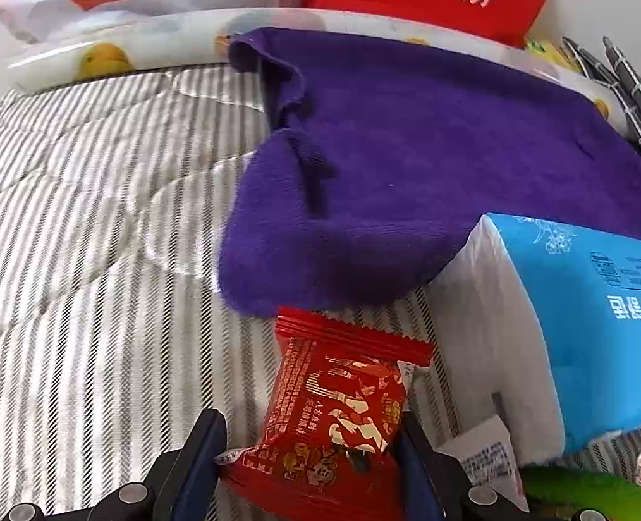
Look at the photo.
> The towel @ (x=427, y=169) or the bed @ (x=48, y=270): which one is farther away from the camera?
towel
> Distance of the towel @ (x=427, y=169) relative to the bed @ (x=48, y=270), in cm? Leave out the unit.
21.3
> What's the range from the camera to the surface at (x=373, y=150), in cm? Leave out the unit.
22.5
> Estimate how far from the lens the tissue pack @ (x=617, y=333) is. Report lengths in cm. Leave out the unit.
10.3
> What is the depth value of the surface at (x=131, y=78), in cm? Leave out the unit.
26.0
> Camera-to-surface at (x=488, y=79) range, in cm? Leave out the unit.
30.1
